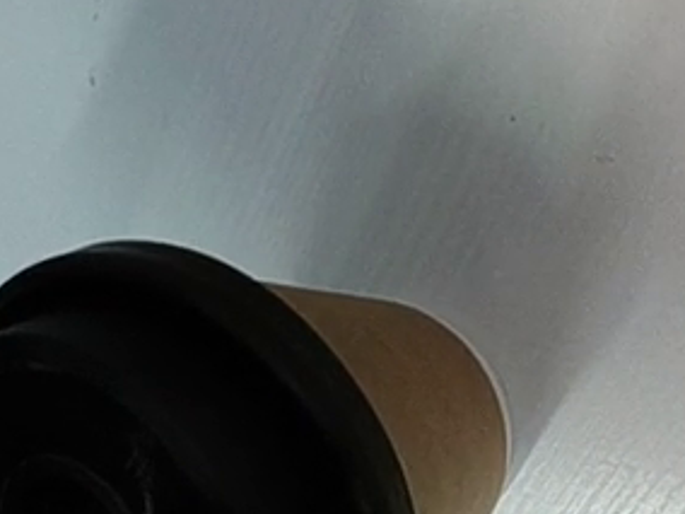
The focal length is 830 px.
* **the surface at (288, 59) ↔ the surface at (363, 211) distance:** 45 mm
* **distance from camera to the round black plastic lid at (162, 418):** 95 mm
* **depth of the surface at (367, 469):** 99 mm
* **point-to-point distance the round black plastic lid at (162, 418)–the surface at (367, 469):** 25 mm
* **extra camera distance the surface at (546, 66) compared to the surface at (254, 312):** 77 mm
